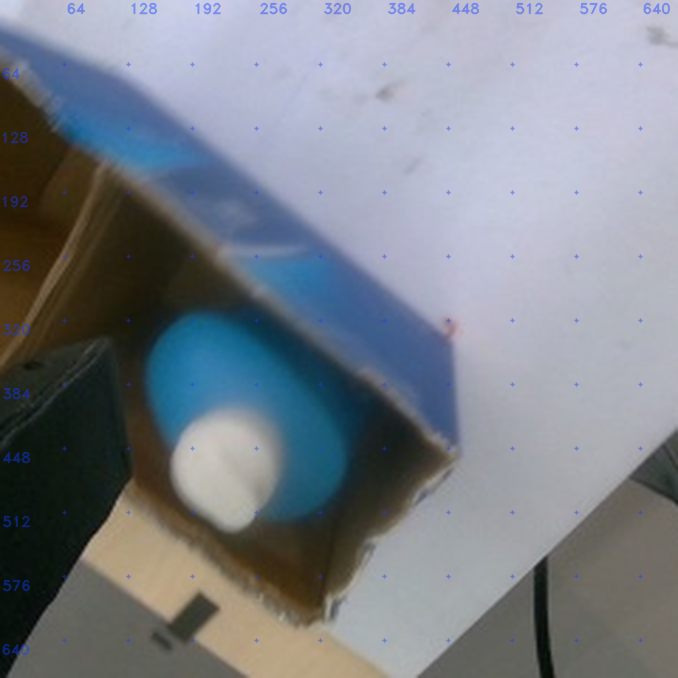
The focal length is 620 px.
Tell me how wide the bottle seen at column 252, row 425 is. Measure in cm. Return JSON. {"answer_cm": 8.6}
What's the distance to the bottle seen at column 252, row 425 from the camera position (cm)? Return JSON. {"answer_cm": 18.9}
